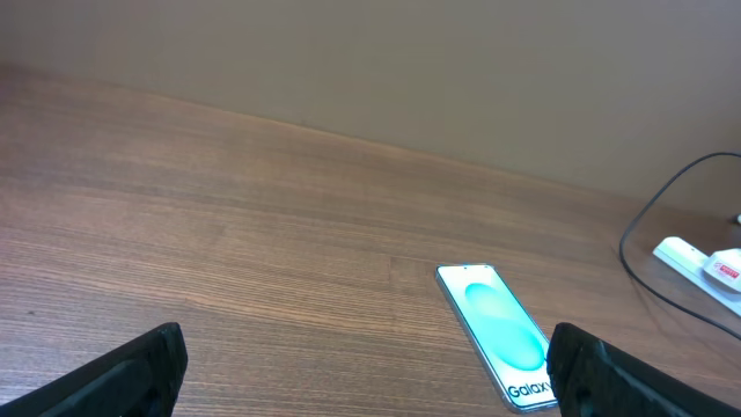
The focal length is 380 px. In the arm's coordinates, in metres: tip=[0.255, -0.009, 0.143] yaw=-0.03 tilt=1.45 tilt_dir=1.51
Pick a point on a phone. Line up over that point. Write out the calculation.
Phone: at (505, 335)
Where the gripper would land: below the image
Gap right in the image ≈ 0.157 m
Gap up in the image ≈ 0.147 m
Image right, in the arm's axes = (cos(yaw), sin(yaw)) = (cos(-0.03), sin(-0.03)) = (1.000, -0.030)
Image up, in the arm's axes = (-sin(yaw), cos(yaw)) = (0.030, 1.000)
Move = gap right × image right + gap up × image up = 0.157 × (1.000, -0.030) + 0.147 × (0.030, 1.000) = (0.161, 0.142) m
Goal = tip + move = (0.255, -0.009) + (0.161, 0.142) = (0.416, 0.133) m
Length of the move = √(0.161² + 0.142²) = 0.215 m
Lined up before moving (within 0.02 m)? 0.215 ≥ 0.02, so no
